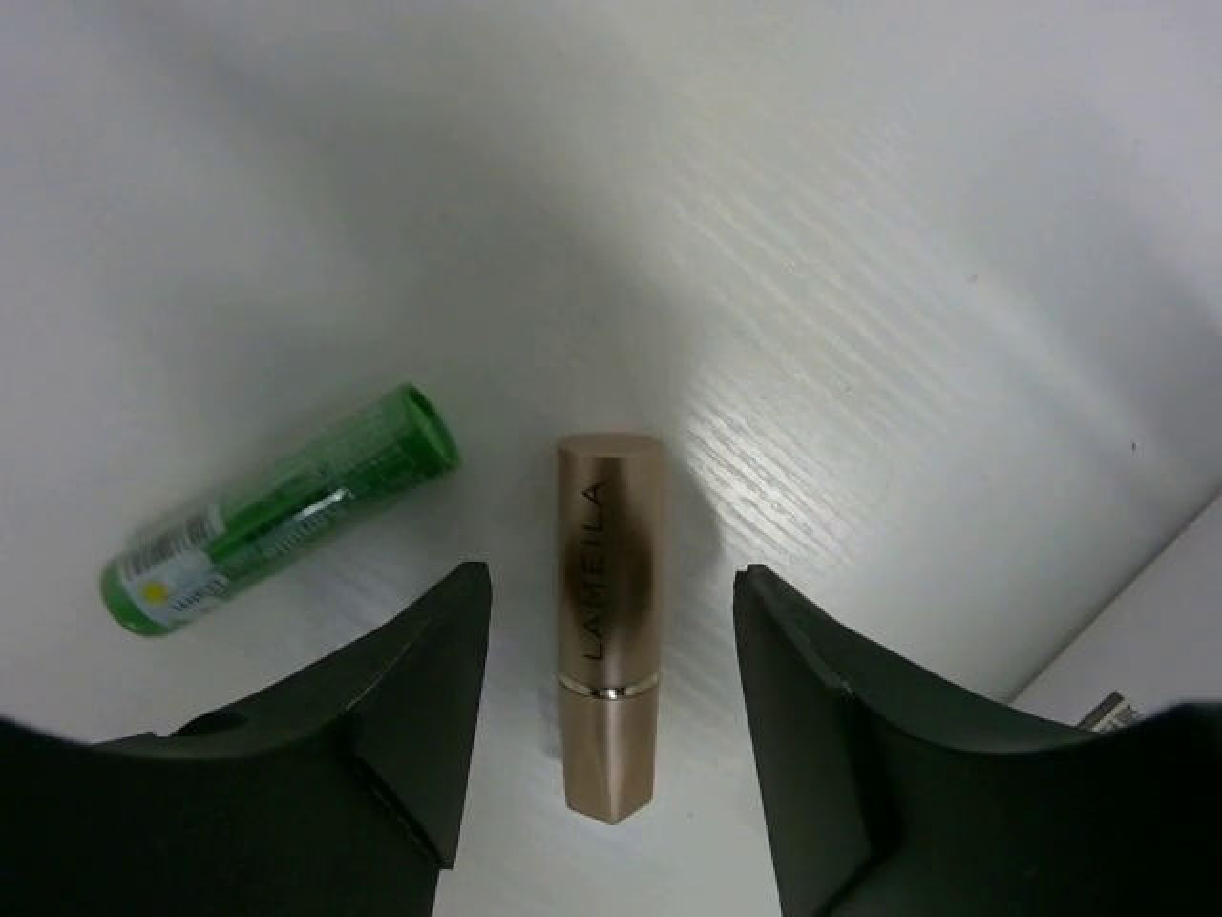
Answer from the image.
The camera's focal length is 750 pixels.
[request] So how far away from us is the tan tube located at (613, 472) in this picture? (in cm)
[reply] About 14 cm.
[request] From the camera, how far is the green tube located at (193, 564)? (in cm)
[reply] About 13 cm.
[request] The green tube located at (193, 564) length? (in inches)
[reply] About 3 in.
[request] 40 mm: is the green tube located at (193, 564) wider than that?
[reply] No.
